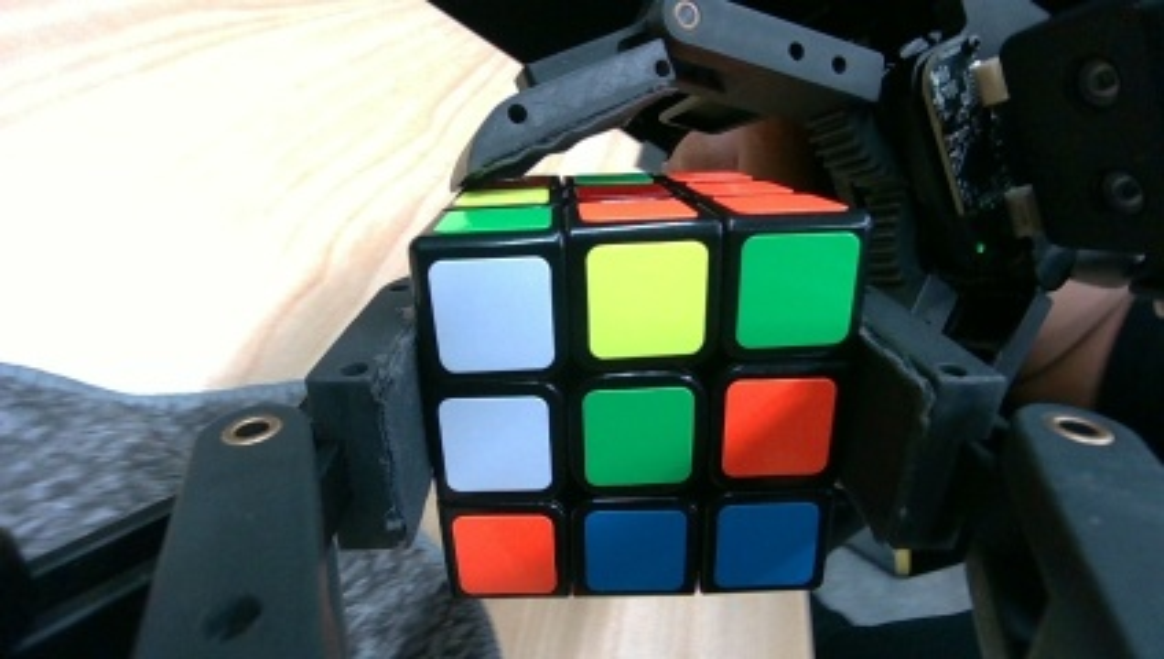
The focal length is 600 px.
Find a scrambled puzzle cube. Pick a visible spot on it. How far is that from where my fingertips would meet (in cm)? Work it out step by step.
Where the fingertips would meet: at (635, 340), depth ≈ 11.2 cm
Scrambled puzzle cube: at (638, 399), depth ≈ 8.6 cm
Forward = object depth − fingertip depth = 8.6 − 11.2 = -2.6 cm
Right of the fingertips ≈ -0.2 cm
Down from the fingertips ≈ 0.8 cm
Straight-line distance = √(forward² + right² + down²) = √((-2.6)² + (-0.2)² + 0.8²) = 2.7 cm
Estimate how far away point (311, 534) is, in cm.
5.6
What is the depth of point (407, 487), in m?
0.081
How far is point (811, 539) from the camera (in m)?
0.093
